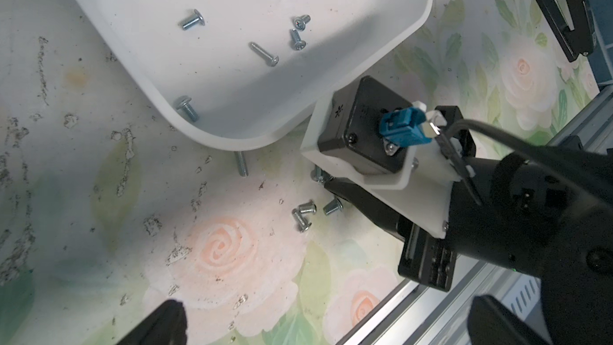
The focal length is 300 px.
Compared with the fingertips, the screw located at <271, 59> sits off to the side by 4.8 cm to the left.
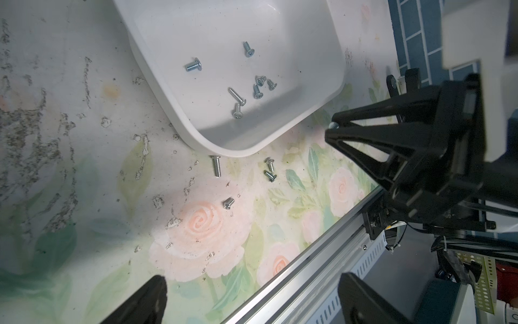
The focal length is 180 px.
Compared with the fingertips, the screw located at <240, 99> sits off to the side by 1.7 cm to the left.
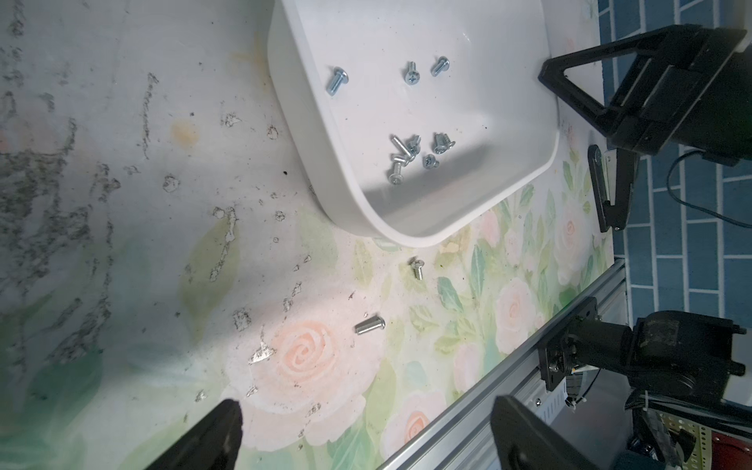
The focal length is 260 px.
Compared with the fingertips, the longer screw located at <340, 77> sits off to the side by 1.9 cm to the left.
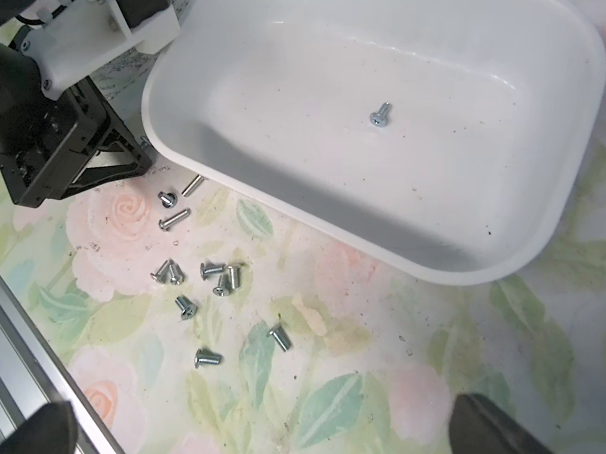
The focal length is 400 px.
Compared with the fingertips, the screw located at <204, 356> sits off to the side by 3.2 cm to the left.
